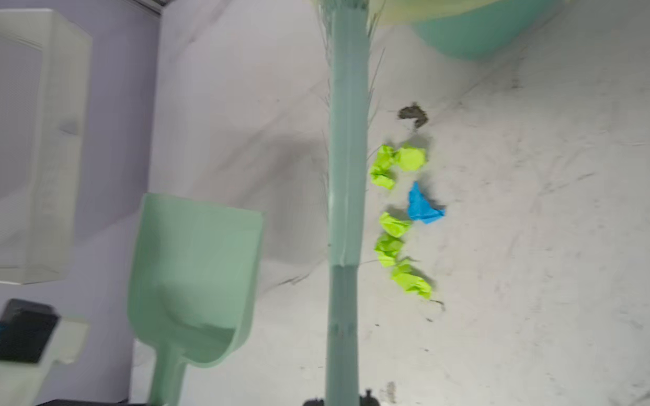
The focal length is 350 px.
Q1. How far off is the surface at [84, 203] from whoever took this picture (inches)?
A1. Somewhere near 24.7 in.

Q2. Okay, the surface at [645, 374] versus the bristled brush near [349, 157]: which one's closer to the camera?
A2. Pretty sure it's the bristled brush near [349, 157].

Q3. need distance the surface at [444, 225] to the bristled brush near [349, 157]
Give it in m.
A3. roughly 0.242 m

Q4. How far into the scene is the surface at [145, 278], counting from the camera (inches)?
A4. It's 13.9 in away.

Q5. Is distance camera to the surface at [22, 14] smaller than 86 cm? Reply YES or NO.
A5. YES.

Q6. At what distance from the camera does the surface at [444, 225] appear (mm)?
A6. Maybe 309 mm.

